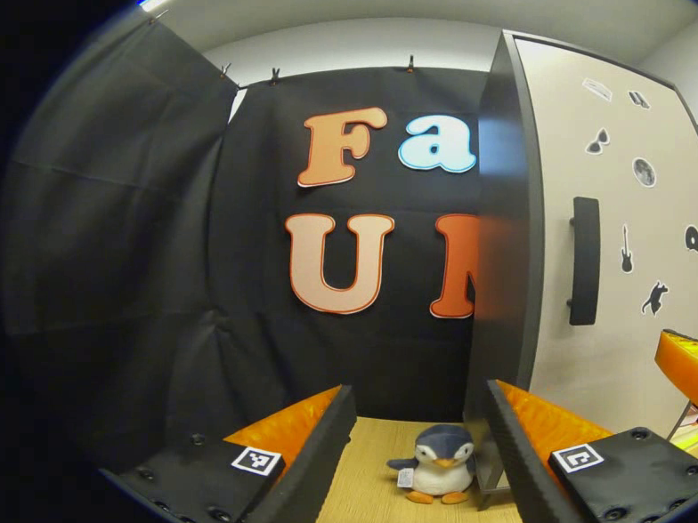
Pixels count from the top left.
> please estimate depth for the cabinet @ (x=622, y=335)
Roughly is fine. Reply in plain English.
The cabinet @ (x=622, y=335) sits about 211 mm away.
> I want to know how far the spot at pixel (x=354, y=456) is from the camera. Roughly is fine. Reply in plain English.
The camera is 553 mm from the spot at pixel (x=354, y=456).
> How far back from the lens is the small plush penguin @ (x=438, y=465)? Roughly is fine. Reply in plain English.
Maybe 346 mm.
